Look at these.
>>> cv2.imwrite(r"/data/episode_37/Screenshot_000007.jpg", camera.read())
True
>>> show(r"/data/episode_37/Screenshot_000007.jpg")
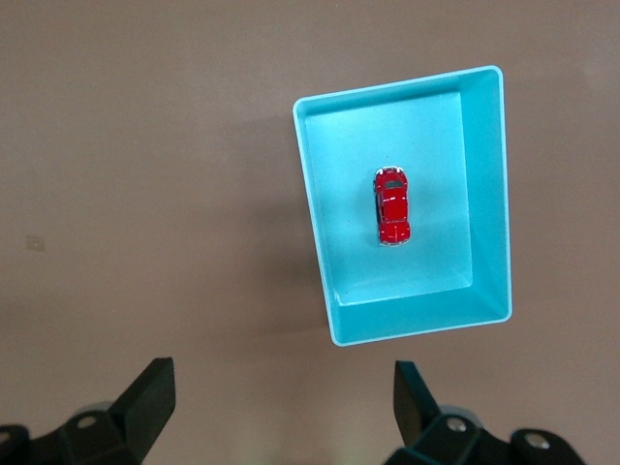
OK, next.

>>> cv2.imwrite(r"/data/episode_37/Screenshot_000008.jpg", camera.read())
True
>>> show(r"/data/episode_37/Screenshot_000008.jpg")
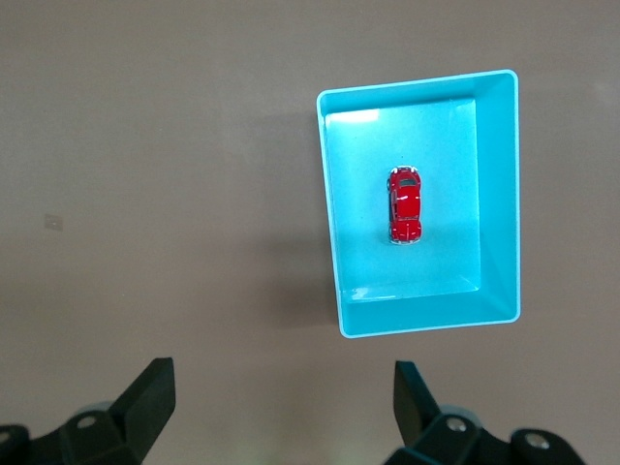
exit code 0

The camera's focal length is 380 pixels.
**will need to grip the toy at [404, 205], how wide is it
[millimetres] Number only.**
42

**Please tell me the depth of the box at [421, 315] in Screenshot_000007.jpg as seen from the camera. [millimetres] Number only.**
532

